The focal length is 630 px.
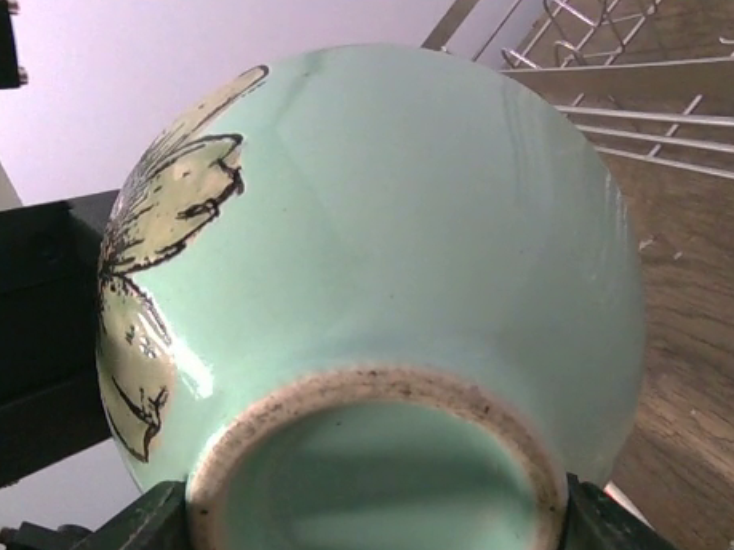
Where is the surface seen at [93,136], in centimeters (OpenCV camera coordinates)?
(-27.6, -13.9, 63.0)

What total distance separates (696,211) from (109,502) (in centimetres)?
72.1

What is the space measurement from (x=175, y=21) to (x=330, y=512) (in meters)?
0.626

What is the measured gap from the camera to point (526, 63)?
0.591 meters

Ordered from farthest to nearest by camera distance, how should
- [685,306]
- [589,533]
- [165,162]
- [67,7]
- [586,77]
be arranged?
[67,7] > [685,306] > [586,77] > [165,162] > [589,533]

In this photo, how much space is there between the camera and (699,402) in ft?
0.800

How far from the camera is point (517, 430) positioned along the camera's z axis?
3.18 inches

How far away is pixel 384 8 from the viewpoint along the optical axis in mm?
659

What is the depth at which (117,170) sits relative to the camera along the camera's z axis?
64.5cm

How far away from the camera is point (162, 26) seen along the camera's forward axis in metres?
0.616

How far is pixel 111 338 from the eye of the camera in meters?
0.100

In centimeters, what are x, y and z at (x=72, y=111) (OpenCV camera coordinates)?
(-29.1, -16.2, 61.9)

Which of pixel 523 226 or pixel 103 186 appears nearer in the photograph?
pixel 523 226

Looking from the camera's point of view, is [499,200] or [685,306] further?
[685,306]

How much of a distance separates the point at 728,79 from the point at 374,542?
6.11 inches

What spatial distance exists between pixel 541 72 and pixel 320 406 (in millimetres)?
217

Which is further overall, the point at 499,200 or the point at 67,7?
the point at 67,7

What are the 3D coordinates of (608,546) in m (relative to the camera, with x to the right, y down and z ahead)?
(0.030, 0.034, 0.077)

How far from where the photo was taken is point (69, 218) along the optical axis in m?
0.151

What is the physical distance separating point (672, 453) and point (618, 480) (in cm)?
2.5

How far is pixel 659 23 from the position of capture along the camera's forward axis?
17.29 inches

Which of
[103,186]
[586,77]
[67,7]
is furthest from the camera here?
[103,186]

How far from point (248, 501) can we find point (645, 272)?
274 millimetres
